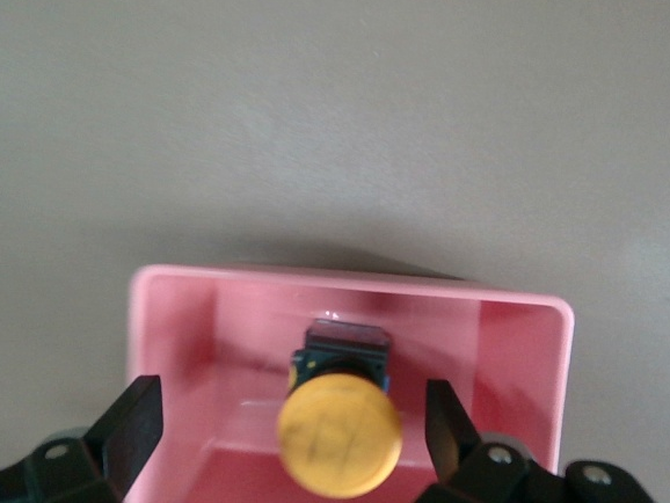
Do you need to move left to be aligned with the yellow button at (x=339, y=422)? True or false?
false
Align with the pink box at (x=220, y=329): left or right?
left
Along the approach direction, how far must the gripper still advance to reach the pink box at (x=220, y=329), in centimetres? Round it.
5 cm
